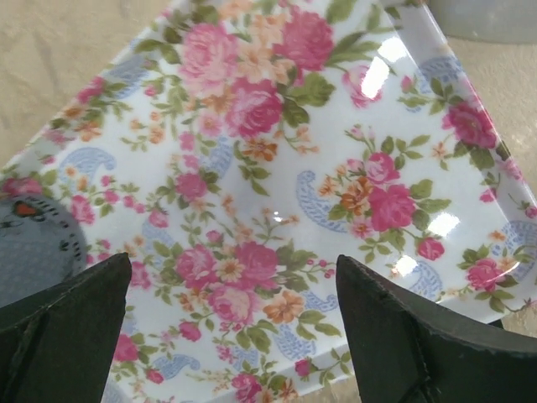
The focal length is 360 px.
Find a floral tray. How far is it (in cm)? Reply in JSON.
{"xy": [310, 168], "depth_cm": 18.6}
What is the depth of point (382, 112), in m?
0.171
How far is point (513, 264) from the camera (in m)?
0.182
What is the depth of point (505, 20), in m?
0.138
